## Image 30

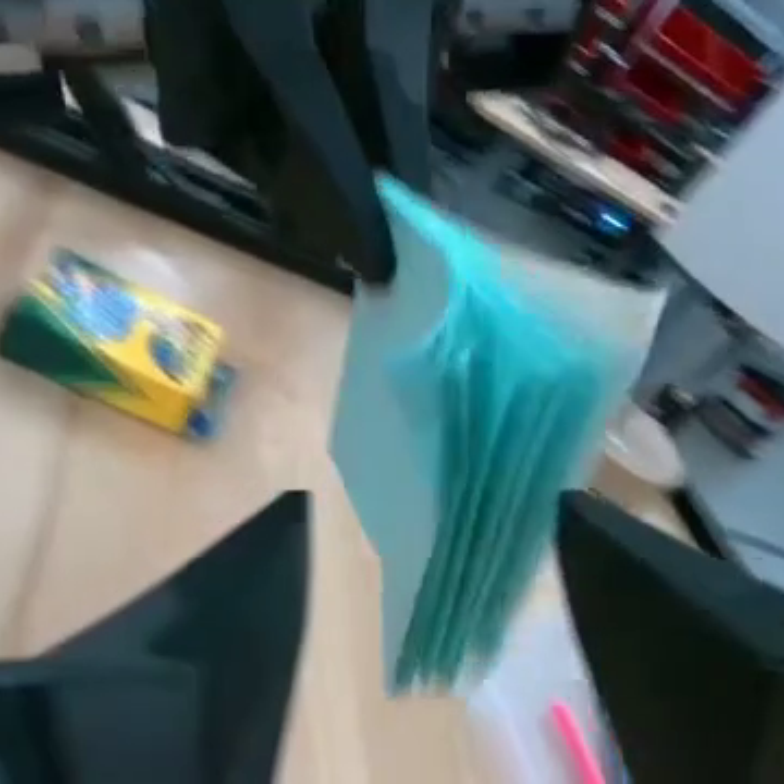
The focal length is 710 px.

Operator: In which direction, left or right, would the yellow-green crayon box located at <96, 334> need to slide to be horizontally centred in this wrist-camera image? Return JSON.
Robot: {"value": "right"}
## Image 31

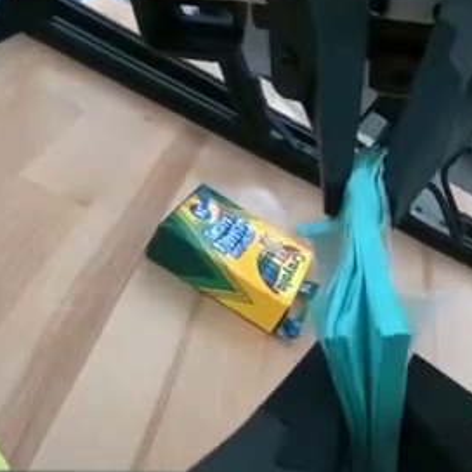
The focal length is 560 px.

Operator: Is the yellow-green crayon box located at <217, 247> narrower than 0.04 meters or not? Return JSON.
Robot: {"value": false}
